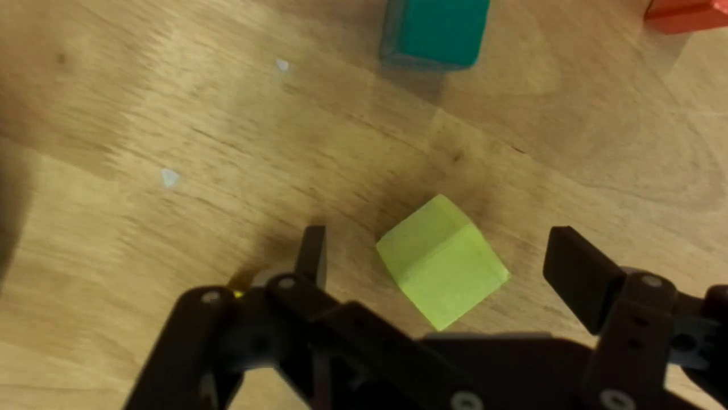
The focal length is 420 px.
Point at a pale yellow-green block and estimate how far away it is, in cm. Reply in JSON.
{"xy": [449, 270], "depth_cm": 14.3}
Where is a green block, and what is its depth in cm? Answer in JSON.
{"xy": [443, 31], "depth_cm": 11.9}
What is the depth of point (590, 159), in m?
0.17
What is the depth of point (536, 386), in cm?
8.1
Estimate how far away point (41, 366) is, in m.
0.17
